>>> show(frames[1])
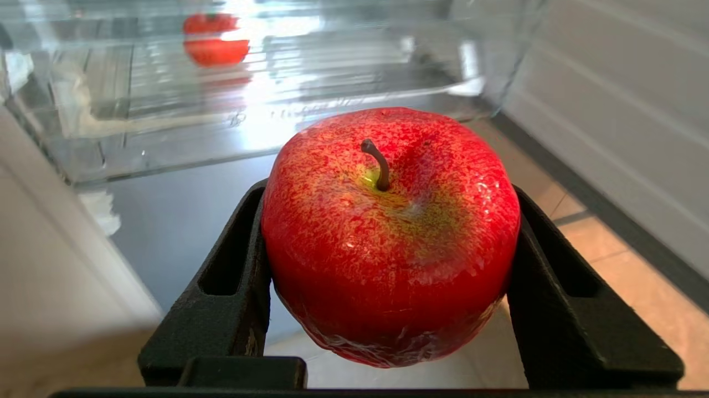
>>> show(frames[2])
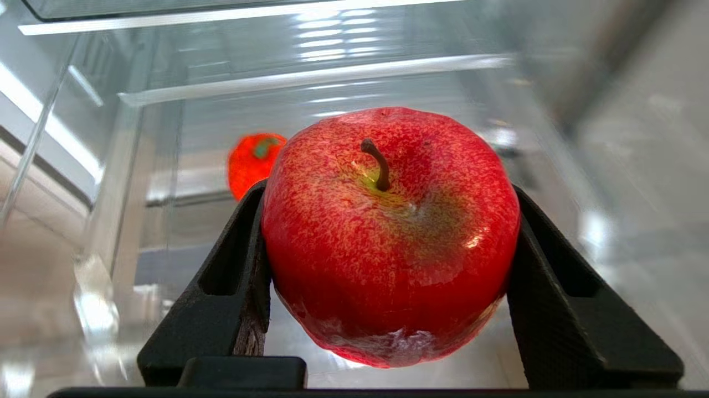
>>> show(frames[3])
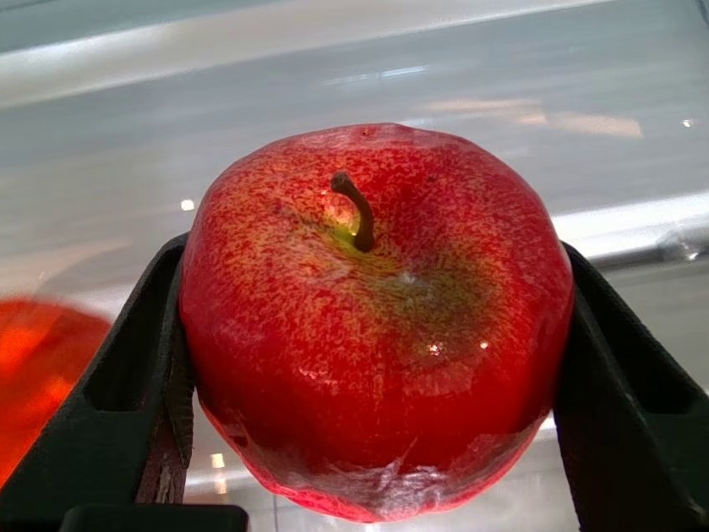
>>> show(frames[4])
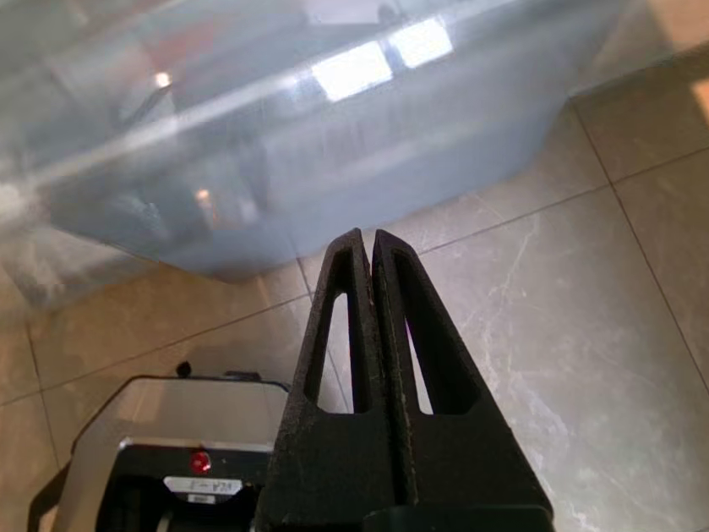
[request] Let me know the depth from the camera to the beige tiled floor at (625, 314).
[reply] 100.0 centimetres
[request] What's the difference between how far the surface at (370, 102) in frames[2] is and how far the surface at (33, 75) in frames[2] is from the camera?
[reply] 10.5 centimetres
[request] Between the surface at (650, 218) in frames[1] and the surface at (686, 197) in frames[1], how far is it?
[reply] 3.7 centimetres
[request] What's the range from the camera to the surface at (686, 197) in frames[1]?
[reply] 29.9 centimetres
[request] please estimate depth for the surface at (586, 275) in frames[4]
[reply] 101.8 centimetres
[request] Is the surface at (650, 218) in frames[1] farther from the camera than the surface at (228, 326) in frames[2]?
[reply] Yes
